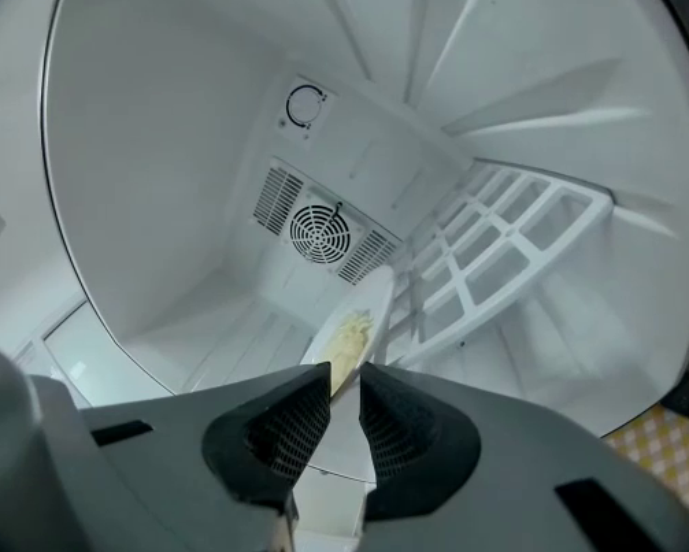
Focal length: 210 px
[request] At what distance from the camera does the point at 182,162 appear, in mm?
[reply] 145 mm
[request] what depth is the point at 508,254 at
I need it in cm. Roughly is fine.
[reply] 8 cm
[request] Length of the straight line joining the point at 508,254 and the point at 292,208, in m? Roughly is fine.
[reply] 0.24 m
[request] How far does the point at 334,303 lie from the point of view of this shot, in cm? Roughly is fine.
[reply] 33 cm
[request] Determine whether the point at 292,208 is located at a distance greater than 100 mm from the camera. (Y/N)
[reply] Y
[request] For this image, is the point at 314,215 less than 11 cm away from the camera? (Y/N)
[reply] N
